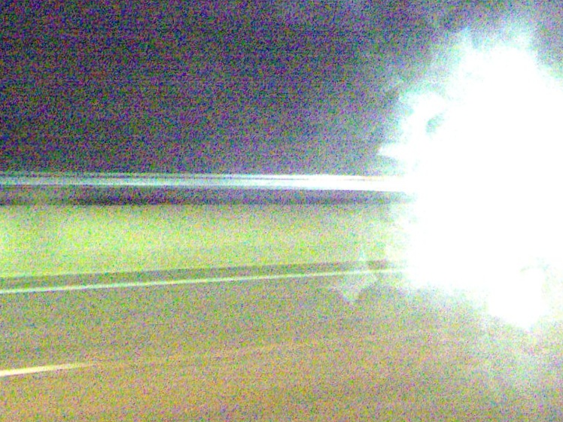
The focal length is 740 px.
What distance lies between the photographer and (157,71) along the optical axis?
133 ft

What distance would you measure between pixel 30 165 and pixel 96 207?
22.5 meters

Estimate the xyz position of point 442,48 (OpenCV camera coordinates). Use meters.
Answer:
(14.25, -13.84, 63.94)

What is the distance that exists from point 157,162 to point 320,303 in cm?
3144

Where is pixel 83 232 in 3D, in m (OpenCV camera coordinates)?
(-2.75, 0.29, 11.06)

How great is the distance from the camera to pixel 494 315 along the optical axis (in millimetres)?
7501

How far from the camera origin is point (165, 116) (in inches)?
1605

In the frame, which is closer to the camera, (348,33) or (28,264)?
(28,264)

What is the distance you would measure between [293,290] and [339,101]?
41014 mm

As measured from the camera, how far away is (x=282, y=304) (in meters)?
8.12

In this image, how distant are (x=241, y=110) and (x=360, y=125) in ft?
23.4

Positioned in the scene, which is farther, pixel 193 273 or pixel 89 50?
pixel 89 50

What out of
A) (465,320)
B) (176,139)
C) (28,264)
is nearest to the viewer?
(465,320)

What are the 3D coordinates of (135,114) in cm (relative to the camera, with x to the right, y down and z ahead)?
(-745, -483, 3968)

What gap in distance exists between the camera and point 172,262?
11317 millimetres

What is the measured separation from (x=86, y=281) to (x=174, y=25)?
35153mm

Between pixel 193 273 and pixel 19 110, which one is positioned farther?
pixel 19 110

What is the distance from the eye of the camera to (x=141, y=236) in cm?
1134

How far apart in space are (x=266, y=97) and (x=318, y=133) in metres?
3.71

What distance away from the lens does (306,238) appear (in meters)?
12.3

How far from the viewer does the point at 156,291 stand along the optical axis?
29.6 ft

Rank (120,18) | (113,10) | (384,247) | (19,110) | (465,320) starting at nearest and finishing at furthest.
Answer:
(465,320) → (384,247) → (19,110) → (120,18) → (113,10)

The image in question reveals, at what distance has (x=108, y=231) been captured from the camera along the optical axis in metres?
11.2
